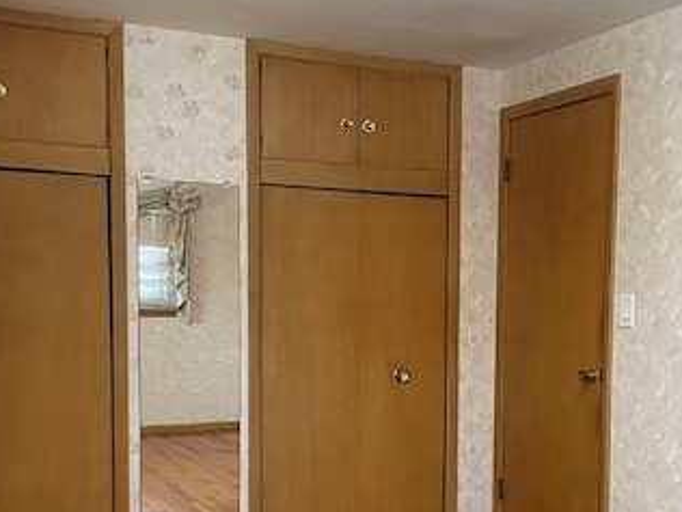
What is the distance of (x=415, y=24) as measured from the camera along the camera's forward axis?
4.00m

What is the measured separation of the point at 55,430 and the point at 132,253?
0.75 meters

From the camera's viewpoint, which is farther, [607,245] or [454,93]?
[454,93]

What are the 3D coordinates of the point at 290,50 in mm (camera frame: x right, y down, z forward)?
(-202, -851, 4406)

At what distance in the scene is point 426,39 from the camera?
424cm

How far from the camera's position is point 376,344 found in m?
4.56

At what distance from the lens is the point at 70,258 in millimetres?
4066

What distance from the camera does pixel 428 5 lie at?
3.71 meters

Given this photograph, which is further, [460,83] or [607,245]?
[460,83]

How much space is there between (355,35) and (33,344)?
1.75 m

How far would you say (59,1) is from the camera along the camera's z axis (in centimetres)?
387

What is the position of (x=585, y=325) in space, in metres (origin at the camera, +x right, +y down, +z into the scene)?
(1.02, 0.28, 4.12)

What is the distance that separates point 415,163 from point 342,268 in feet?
1.97

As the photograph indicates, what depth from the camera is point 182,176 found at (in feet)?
13.9

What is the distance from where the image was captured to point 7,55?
401 centimetres

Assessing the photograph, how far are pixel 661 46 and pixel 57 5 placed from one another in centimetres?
222

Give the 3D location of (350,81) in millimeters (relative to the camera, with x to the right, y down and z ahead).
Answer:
(51, -756, 4537)

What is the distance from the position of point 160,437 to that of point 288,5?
1760mm

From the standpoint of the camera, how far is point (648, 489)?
367cm

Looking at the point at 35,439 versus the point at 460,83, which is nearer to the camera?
the point at 35,439

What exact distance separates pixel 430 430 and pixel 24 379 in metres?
1.77
